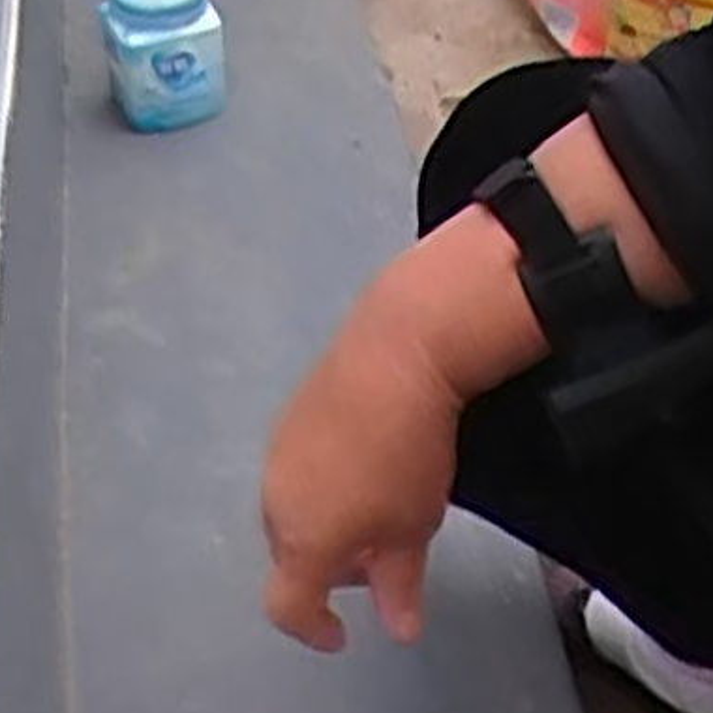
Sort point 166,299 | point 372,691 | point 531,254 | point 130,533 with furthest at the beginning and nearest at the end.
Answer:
point 166,299 → point 130,533 → point 372,691 → point 531,254

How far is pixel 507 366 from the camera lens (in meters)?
0.481

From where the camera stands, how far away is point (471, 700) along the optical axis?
2.479 feet

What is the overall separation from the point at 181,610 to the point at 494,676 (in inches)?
7.30

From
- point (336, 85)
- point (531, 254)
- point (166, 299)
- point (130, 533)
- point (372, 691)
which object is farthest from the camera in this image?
point (336, 85)

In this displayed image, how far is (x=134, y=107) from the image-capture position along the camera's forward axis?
114.8 cm

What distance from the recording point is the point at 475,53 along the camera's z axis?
155.2cm

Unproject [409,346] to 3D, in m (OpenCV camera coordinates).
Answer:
(0.019, -0.004, 0.468)

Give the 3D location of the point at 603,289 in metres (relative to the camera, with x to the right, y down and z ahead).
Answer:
(0.087, -0.024, 0.475)

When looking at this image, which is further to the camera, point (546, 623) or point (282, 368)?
point (282, 368)

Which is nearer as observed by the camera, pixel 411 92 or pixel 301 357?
pixel 301 357

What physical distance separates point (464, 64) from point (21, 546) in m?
0.914

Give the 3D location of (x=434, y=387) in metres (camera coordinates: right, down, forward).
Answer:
(0.027, 0.011, 0.472)

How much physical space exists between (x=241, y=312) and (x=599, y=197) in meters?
0.553

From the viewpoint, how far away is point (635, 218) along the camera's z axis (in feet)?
1.499

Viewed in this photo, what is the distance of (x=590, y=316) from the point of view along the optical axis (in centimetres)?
48.1

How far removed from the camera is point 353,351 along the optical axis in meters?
0.481

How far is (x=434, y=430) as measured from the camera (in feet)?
1.578

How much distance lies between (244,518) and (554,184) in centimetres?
44.2

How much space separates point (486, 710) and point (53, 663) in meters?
0.241

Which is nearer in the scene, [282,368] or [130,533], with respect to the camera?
[130,533]

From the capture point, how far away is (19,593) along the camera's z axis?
0.786 metres

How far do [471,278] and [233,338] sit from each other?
0.527 m
